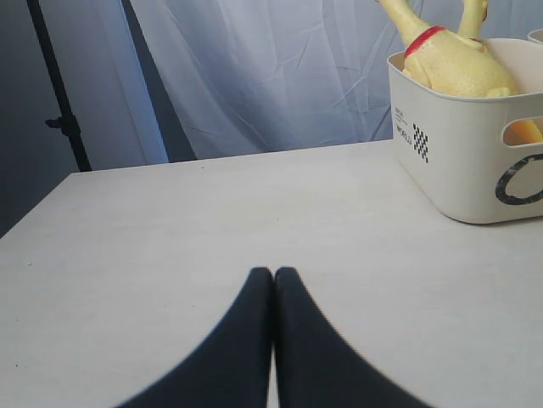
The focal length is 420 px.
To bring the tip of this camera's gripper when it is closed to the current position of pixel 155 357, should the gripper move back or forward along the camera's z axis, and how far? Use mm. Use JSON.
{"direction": "forward", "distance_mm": 235}

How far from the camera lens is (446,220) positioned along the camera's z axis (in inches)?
18.25

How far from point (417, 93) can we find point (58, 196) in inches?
21.59

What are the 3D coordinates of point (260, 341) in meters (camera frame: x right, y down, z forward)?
(-0.002, 0.029, 0.079)

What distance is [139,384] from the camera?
0.333m

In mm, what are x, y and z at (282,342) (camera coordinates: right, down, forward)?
(2, 32, 86)

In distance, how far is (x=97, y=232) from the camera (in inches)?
21.62

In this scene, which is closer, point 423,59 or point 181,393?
point 181,393

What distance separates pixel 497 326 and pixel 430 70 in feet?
0.860

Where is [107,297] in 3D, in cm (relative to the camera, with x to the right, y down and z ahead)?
(-16.7, 11.5, 43.1)

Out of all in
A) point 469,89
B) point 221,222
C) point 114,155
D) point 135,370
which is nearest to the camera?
point 135,370

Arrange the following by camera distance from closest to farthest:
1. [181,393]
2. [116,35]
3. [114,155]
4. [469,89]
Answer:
[181,393] < [469,89] < [116,35] < [114,155]

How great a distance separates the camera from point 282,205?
1.783 feet

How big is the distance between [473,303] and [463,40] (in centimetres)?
27.6

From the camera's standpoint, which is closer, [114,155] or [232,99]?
[232,99]

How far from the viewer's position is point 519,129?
46.3 centimetres

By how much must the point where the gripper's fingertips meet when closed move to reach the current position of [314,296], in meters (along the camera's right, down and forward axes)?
(0.039, 0.072, 0.271)

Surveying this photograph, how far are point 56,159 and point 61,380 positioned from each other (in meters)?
0.726

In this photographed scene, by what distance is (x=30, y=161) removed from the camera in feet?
3.219

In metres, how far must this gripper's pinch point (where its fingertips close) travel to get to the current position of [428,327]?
0.268

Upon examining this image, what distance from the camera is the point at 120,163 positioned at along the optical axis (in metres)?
1.157

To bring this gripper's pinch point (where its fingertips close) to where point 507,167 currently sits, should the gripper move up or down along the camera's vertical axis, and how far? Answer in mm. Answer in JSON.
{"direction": "up", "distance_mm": 49}

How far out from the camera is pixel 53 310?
42.6cm

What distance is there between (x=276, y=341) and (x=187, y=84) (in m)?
0.874

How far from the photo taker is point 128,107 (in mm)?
1084

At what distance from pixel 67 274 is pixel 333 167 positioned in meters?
0.376

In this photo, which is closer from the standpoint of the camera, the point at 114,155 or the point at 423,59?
the point at 423,59
